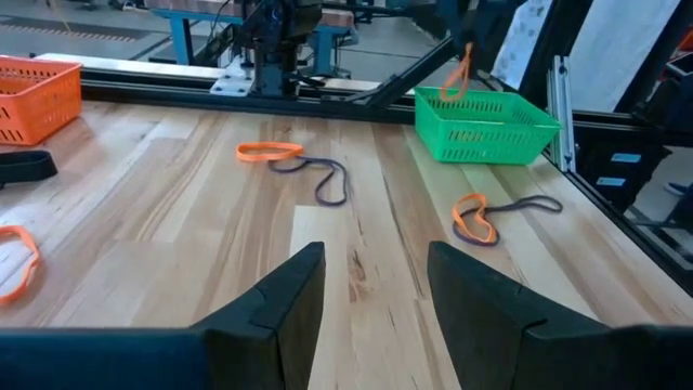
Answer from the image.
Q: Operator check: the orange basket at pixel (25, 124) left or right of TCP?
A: left
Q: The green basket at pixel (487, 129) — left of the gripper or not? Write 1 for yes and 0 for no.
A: 0
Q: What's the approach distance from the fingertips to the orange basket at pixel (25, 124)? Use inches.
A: about 9.5 in
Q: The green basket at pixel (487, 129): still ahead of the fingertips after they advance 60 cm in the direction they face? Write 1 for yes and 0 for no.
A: 0
